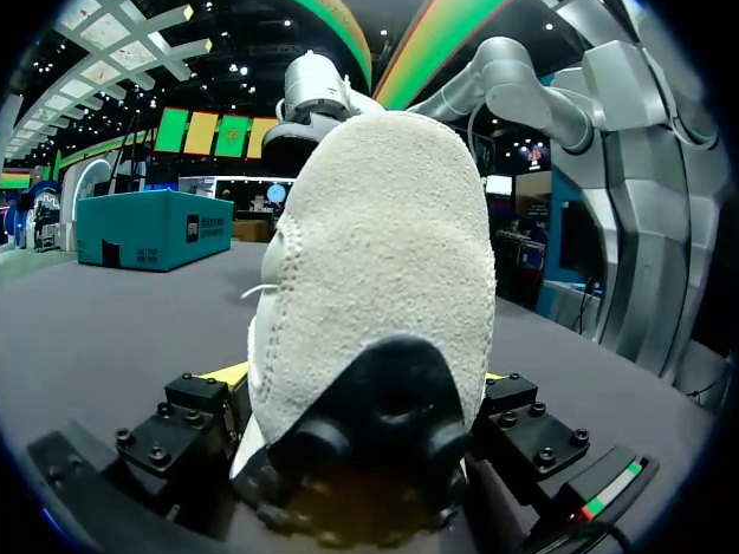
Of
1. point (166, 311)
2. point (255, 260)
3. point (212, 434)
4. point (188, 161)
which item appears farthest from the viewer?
point (188, 161)

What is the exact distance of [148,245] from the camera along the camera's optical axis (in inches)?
11.88

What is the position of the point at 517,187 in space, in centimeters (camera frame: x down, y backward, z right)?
(-161.1, -374.6, 268.0)

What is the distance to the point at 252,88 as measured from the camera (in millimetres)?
3841

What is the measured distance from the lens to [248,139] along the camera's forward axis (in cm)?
419.2

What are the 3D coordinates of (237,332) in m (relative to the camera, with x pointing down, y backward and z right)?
(0.048, -0.189, -0.113)

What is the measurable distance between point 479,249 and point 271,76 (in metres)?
6.160

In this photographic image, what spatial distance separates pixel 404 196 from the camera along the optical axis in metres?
0.061

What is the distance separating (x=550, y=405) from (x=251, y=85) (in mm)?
6247

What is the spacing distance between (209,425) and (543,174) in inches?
185.33

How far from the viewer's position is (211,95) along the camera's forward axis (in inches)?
139.88

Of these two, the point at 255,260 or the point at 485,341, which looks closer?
the point at 485,341

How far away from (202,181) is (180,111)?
6.405 ft

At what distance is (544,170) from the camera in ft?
10.456

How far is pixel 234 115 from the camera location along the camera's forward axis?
3.934 meters

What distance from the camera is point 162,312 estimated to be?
0.615 feet

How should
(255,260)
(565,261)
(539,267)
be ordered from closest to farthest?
(255,260) → (565,261) → (539,267)

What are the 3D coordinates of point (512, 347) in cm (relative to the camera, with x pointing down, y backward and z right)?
(7.2, -21.7, 14.5)

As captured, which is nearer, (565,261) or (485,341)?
(485,341)

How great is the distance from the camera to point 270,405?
5.1 centimetres

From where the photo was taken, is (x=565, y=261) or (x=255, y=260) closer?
(x=255, y=260)

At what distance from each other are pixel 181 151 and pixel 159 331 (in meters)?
5.860
